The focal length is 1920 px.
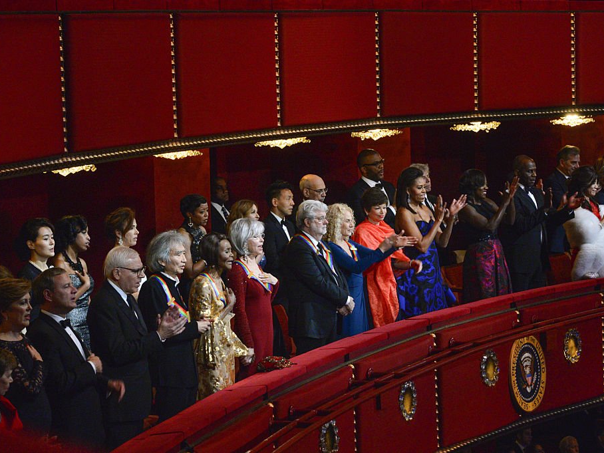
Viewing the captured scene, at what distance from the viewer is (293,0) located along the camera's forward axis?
13.1m

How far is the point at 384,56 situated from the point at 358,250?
3.70 meters

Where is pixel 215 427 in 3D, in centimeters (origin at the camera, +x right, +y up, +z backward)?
(-34, -80, -765)

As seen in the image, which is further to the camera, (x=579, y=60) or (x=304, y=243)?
(x=579, y=60)

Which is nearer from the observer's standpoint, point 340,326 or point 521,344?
point 340,326

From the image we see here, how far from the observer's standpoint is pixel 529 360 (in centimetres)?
1339

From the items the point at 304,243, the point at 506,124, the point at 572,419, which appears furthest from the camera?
the point at 506,124

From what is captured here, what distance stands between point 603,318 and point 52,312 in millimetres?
7799

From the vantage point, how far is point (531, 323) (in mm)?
13470

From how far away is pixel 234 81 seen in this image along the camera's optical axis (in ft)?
40.5

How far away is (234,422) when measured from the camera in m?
7.95

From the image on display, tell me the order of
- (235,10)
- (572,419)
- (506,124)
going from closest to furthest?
(235,10), (572,419), (506,124)

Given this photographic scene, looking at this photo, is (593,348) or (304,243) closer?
(304,243)

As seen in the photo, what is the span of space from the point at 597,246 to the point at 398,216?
2.87 metres

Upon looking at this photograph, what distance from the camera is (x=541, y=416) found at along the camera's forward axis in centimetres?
1356

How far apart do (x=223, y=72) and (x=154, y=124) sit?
3.39 ft

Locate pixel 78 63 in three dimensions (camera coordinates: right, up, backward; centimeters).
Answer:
(-119, 87, -1023)

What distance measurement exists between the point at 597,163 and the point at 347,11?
2568 millimetres

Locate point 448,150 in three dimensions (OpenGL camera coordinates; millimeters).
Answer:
(1405, 730, -18510)

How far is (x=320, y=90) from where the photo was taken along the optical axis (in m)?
13.6

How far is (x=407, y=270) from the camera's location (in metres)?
11.9

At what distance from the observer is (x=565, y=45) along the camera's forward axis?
1638 centimetres

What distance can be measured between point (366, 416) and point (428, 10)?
17.6ft
